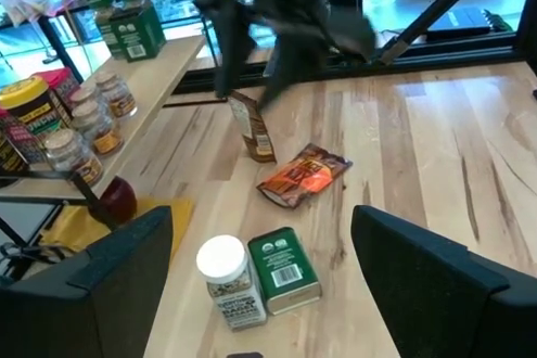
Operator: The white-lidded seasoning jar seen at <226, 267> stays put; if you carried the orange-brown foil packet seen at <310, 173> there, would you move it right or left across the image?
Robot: left
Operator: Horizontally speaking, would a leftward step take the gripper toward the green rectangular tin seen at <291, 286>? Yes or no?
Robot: no
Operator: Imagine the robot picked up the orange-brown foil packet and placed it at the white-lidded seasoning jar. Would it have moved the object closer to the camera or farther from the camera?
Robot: closer
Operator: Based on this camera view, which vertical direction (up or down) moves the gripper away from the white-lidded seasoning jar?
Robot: up
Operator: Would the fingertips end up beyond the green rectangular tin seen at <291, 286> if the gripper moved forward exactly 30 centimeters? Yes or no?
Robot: yes
